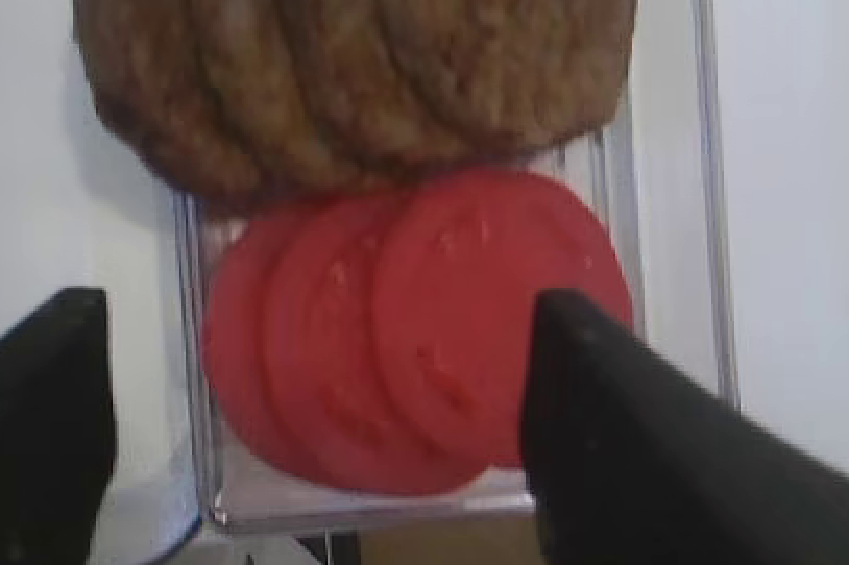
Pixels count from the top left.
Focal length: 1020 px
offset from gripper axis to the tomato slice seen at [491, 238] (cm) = 5 right; 5 down
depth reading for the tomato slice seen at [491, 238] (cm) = 27
